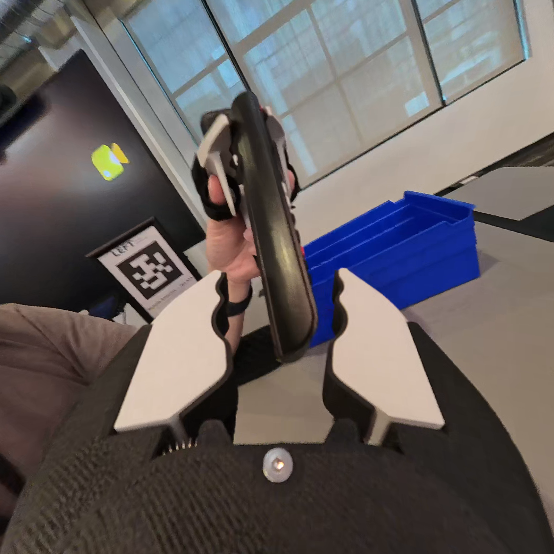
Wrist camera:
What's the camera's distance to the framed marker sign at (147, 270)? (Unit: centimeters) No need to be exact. Roughly 91cm.
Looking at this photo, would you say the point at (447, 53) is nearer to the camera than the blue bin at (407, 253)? Nope.
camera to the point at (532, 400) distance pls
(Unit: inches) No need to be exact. 8in or so.
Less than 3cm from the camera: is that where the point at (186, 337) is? Nope.
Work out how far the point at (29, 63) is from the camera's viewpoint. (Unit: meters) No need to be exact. The camera is 2.36m from the point at (29, 63).
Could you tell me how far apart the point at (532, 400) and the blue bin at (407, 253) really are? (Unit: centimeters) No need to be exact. Around 18cm.
